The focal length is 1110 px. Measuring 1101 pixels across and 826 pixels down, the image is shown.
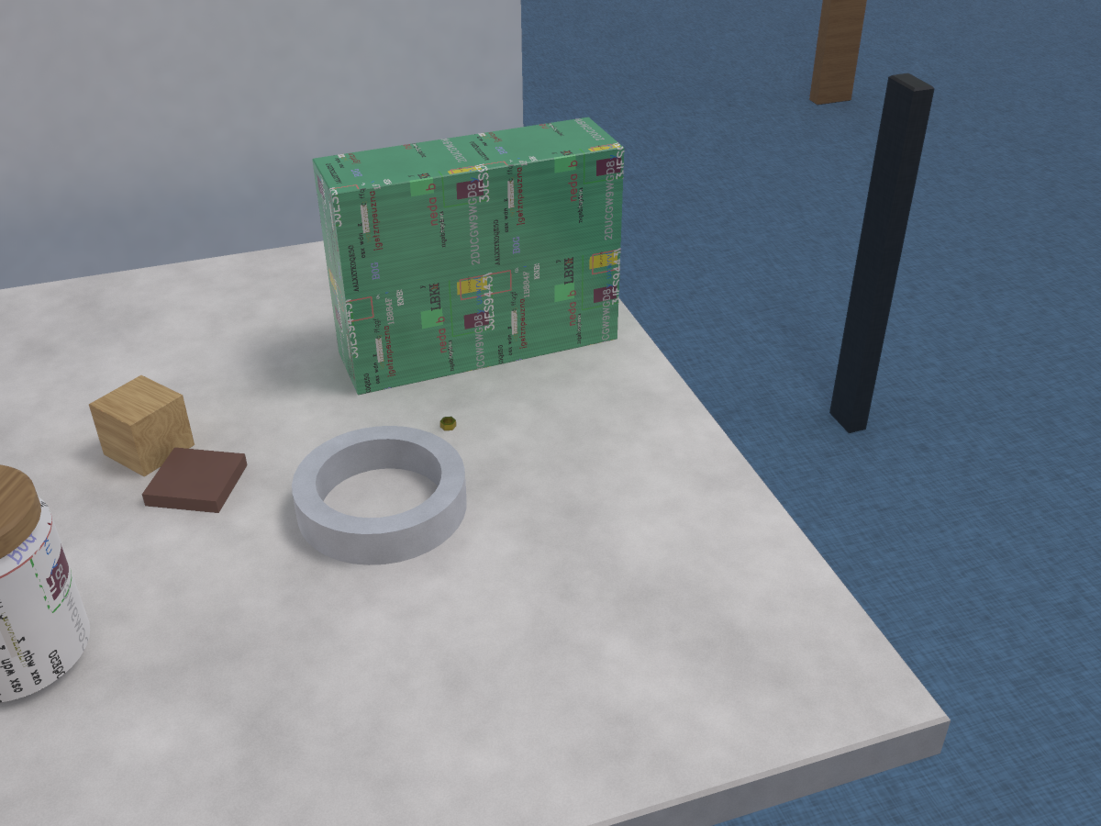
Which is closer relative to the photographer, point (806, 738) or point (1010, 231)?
point (806, 738)

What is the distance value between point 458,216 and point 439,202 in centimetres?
1.7

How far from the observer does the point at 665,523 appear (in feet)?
2.202

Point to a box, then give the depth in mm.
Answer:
(472, 250), 753 mm

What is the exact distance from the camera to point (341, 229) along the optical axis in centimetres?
70.9

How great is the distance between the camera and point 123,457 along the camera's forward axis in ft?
2.340

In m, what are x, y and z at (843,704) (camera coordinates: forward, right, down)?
(0.559, 0.148, 0.147)

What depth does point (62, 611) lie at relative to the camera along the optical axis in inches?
21.99

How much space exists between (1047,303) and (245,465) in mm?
2468

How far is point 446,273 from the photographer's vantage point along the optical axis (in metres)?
0.755

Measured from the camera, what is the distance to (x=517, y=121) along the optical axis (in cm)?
109.4

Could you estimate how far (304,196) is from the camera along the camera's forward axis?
1065 mm

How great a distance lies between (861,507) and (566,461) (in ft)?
4.916

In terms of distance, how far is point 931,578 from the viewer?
1.939 meters

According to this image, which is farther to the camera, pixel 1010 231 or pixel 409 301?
pixel 1010 231

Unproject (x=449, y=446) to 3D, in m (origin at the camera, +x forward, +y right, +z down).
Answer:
(0.695, -0.064, 0.021)

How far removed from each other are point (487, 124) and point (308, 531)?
56.6 cm
